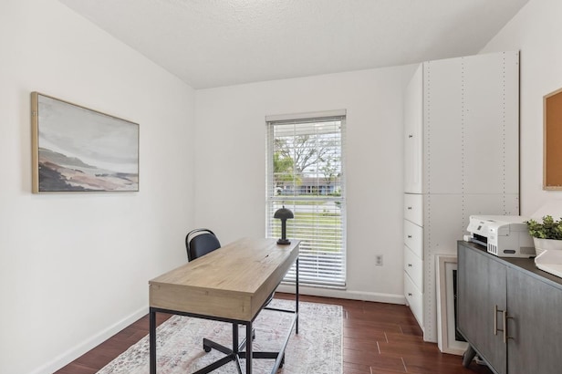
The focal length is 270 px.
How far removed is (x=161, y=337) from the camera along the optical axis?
2.30m

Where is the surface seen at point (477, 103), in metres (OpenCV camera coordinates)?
(1.58, -0.67, 2.16)

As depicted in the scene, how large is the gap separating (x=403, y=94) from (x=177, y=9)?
2.36 meters

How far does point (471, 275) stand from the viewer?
1.88m

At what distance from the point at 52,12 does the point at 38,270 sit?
181 centimetres

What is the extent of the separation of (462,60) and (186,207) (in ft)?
10.8

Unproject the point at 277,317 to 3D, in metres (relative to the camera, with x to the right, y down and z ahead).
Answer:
(-0.03, 1.30, 2.65)

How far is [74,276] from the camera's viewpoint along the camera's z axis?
6.74 ft

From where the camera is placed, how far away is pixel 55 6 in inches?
75.1

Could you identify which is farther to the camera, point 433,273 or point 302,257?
point 302,257

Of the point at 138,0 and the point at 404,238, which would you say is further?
the point at 404,238

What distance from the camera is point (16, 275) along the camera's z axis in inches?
66.3

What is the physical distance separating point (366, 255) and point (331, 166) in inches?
44.1

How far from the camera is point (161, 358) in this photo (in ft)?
6.64

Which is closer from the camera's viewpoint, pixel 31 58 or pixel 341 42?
pixel 31 58

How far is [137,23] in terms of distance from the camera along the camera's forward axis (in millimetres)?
2209

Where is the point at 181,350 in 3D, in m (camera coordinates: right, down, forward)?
(-0.79, 1.30, 2.11)

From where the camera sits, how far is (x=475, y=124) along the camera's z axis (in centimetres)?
216

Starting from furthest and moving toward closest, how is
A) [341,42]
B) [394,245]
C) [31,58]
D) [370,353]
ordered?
[394,245], [341,42], [370,353], [31,58]

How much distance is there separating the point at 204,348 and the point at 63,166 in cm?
173

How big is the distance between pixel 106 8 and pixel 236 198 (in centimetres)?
226

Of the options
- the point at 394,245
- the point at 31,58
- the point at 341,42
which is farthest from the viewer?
the point at 394,245

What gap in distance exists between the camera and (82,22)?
2.11 m
